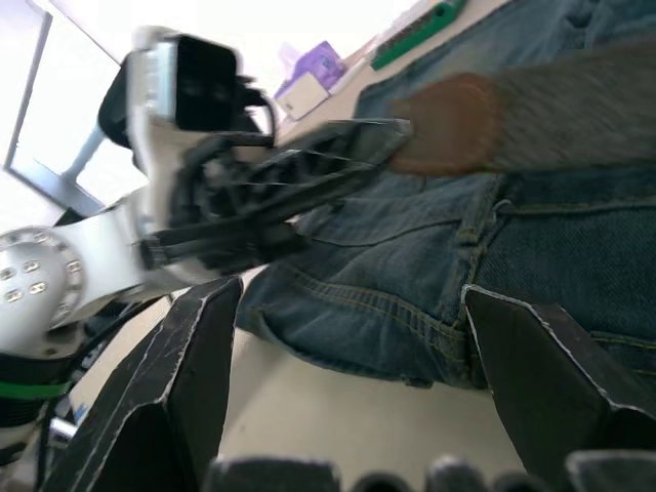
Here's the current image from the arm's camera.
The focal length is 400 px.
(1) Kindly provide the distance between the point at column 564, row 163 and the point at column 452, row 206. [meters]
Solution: 0.074 metres.
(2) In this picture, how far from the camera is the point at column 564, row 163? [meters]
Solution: 0.115 metres.
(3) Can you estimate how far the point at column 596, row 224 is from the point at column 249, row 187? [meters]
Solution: 0.125 metres.
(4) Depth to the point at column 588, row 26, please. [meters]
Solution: 0.237 metres.
